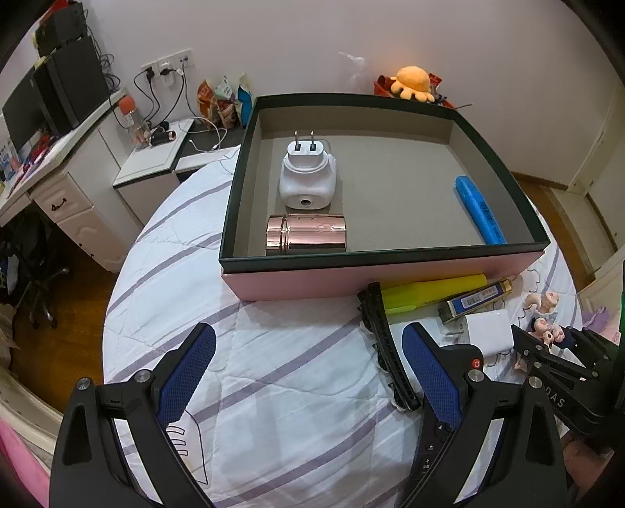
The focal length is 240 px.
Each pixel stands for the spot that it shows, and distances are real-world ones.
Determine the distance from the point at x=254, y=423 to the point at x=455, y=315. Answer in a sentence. The distance from the point at x=254, y=423 to the point at x=455, y=315 is 16.5 cm.
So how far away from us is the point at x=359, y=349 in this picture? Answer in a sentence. The point at x=359, y=349 has a depth from the camera of 16.0 cm.
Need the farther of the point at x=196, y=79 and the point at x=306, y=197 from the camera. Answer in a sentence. For the point at x=196, y=79 versus the point at x=306, y=197, the deeper object is the point at x=196, y=79.
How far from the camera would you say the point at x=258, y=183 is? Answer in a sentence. The camera sees the point at x=258, y=183 at a depth of 23.9 cm.
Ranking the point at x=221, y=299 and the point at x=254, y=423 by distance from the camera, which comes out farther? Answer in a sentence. Between the point at x=254, y=423 and the point at x=221, y=299, the one that lies farther from the camera is the point at x=221, y=299.
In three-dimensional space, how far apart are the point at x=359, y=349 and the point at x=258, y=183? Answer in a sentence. The actual distance between the point at x=359, y=349 and the point at x=258, y=183 is close to 18.5 cm.
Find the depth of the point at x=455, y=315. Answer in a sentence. From where the picture was taken, the point at x=455, y=315 is about 15.5 cm away.
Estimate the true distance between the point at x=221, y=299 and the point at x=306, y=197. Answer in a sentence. In the real scene, the point at x=221, y=299 and the point at x=306, y=197 are separated by 10.9 cm, point to point.
